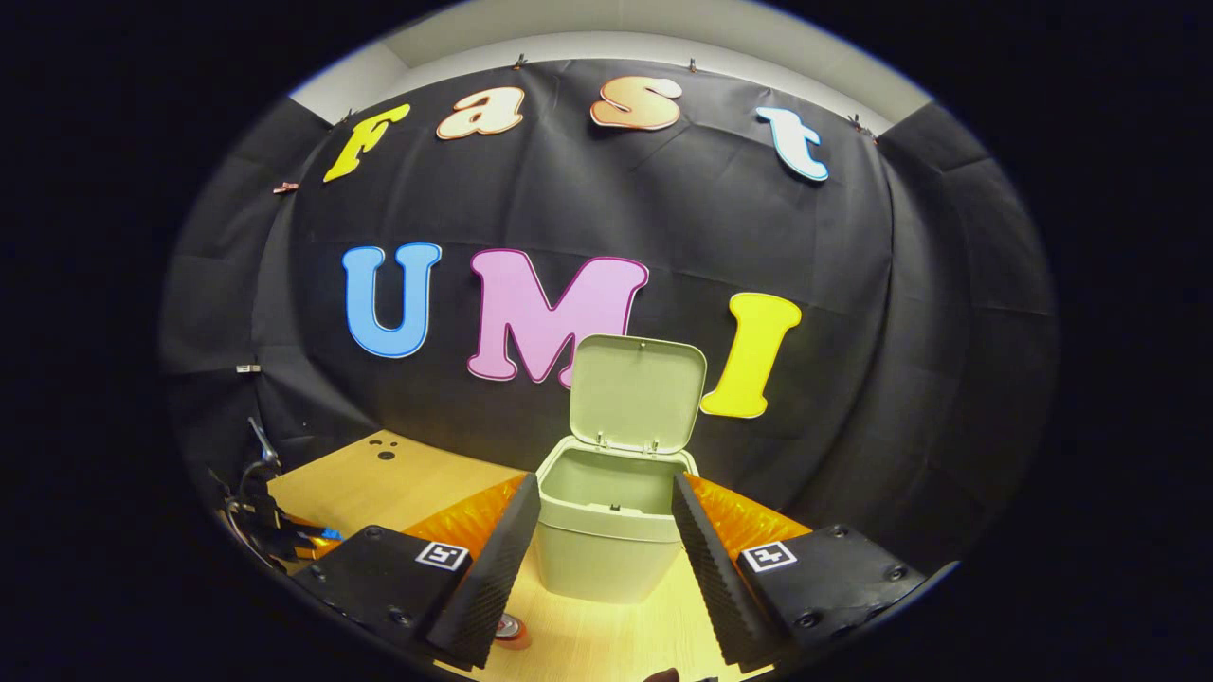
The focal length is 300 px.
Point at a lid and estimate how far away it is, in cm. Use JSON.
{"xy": [638, 375], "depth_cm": 43.7}
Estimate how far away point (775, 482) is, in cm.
65.3
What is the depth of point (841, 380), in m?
0.56
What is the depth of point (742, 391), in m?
0.59
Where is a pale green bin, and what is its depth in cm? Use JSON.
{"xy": [608, 538], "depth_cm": 27.0}
